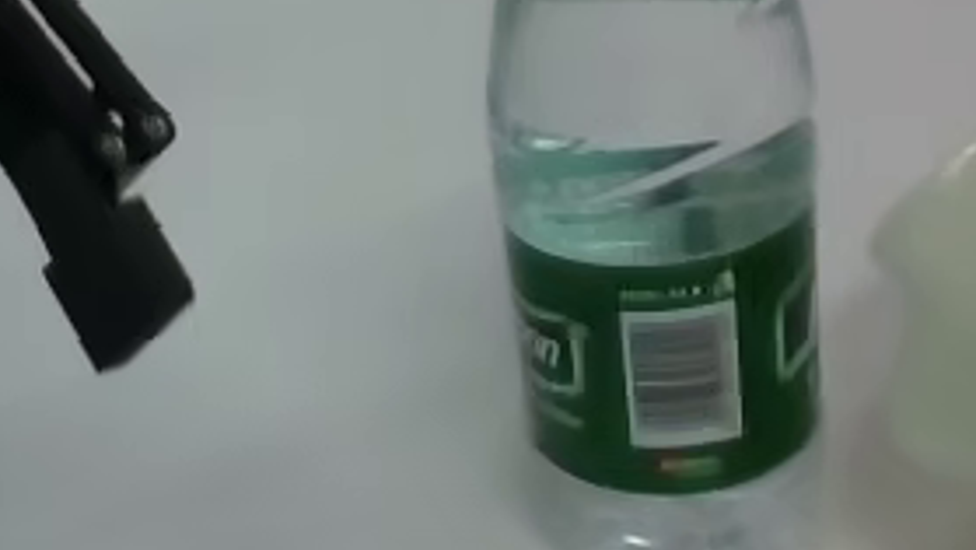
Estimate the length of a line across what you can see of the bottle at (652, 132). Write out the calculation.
Real span ≈ 5.9 cm
Opposite edges: (491, 136), (813, 130)
Span in the image = sqrt((813 - 491)^2 + (136 - 130)^2) = 322 px
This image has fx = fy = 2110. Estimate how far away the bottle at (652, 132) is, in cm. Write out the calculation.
Distance = focal length * real span / span in the image = 2110 * 5.9 / 322 = 38.7 cm
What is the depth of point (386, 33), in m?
0.70
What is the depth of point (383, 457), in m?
0.50
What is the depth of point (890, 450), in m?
0.47
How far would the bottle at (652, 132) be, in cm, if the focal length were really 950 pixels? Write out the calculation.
Distance = focal length * real span / span in the image = 950 * 5.9 / 322 = 17.4 cm
